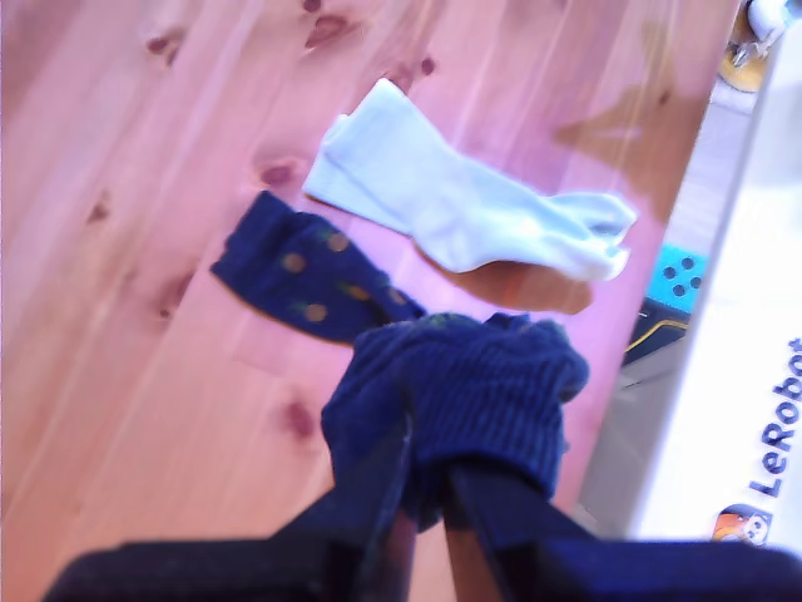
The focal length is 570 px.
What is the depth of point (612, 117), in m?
0.45
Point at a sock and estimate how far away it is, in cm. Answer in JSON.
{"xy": [288, 262], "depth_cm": 41.0}
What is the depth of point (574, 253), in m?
0.35
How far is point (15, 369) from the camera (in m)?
0.41
